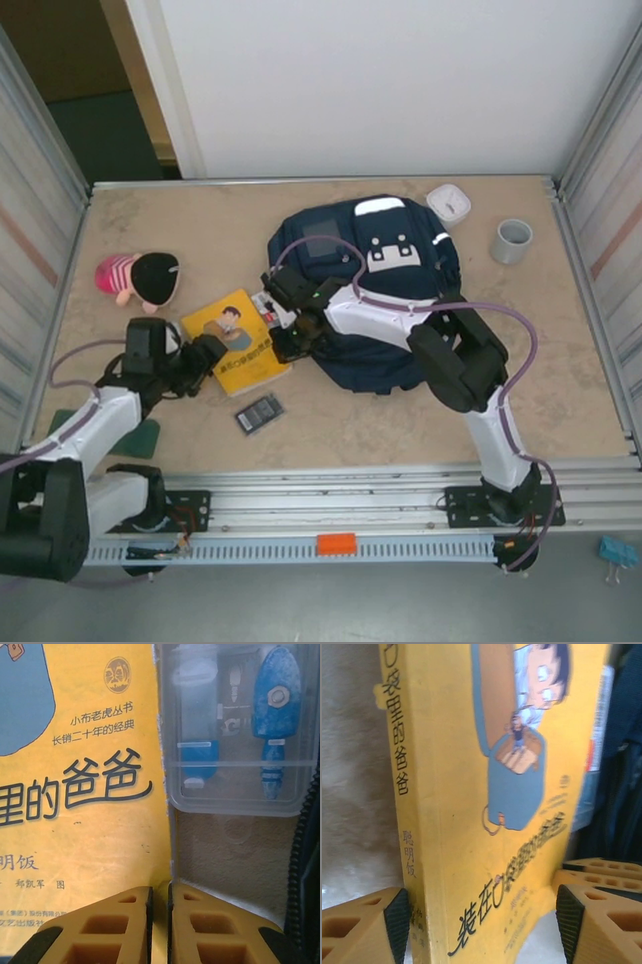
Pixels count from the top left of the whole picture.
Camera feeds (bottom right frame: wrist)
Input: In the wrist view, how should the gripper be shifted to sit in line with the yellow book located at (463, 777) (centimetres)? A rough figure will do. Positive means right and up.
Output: [-1, 4]
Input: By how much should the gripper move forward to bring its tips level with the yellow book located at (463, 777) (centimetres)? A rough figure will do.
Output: 2
